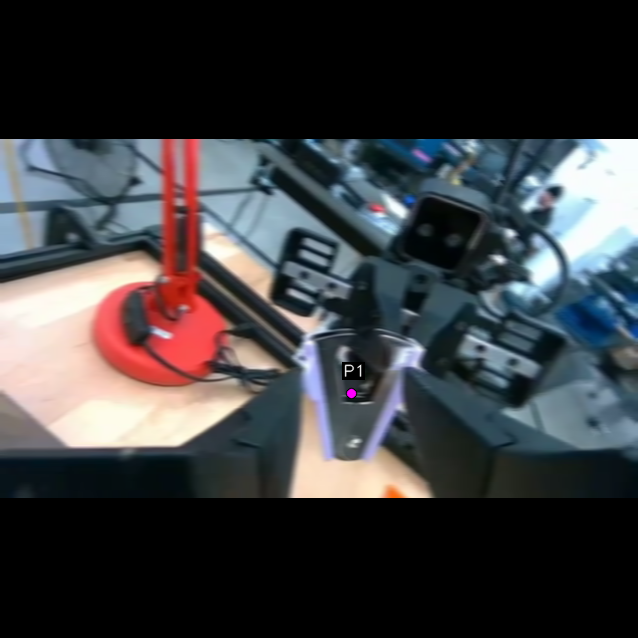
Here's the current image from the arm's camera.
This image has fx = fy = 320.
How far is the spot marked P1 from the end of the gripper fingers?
2.9 centimetres.

